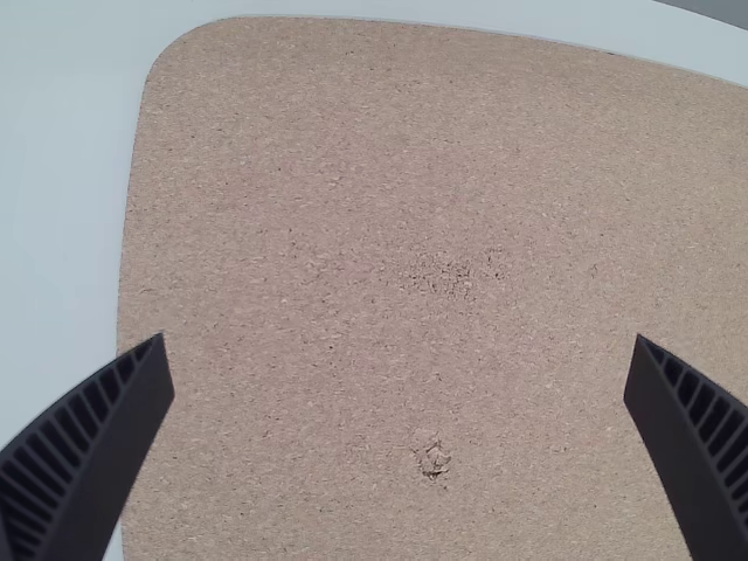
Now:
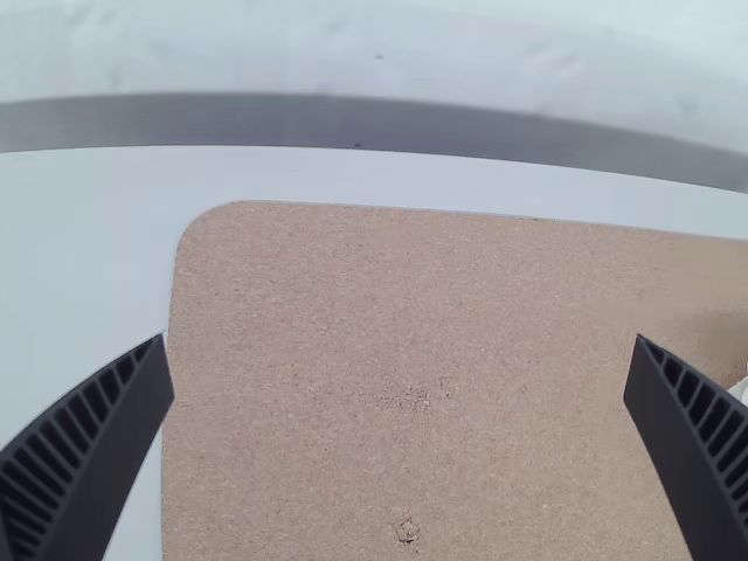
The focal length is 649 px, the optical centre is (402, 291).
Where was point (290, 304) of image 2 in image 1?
[290, 146]
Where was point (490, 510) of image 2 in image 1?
[542, 434]
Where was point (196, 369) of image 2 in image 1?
[163, 239]
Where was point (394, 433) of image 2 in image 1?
[423, 325]
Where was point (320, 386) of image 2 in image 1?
[327, 258]
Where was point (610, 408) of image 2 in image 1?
[694, 303]
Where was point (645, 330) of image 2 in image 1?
[734, 208]
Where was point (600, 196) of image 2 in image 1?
[684, 37]
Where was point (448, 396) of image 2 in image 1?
[497, 276]
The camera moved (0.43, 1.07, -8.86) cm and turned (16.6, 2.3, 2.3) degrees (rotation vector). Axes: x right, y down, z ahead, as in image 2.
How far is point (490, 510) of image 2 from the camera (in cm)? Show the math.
Match in image 1: (542, 434)
Lens distortion: too large to triangulate
Estimated depth ≈ 30.7 cm
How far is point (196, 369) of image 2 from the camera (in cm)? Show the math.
Match in image 1: (163, 239)
Lens distortion: too large to triangulate
Estimated depth ≈ 31.2 cm
